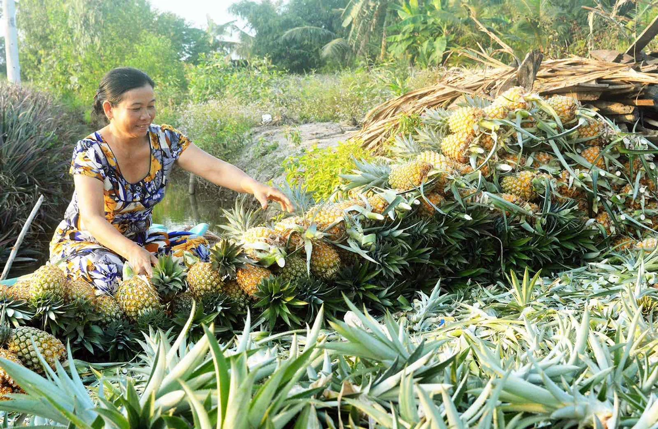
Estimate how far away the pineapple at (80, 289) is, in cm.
233.8
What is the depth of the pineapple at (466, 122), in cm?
337.7
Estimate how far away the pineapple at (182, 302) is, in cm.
252.1
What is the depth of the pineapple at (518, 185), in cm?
322.9
